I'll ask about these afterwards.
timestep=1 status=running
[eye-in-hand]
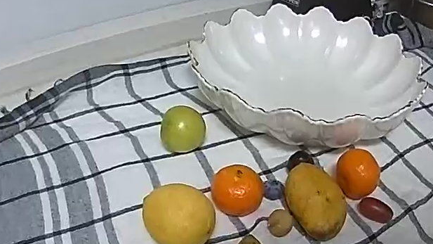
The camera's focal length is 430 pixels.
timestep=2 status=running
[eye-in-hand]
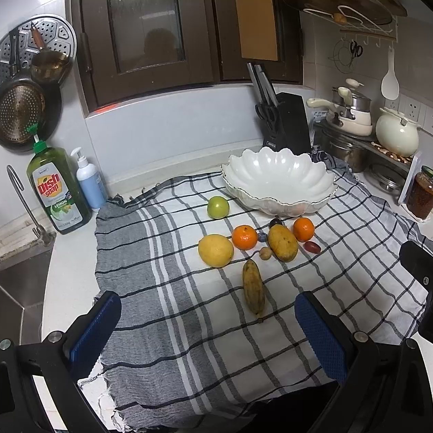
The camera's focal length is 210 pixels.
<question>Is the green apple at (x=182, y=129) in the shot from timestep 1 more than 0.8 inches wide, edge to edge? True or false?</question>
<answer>true</answer>
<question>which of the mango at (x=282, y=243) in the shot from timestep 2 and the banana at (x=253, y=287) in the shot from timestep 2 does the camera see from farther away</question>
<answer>the mango</answer>
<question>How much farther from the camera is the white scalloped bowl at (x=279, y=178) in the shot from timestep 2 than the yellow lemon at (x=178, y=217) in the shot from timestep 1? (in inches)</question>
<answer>8.6 inches</answer>
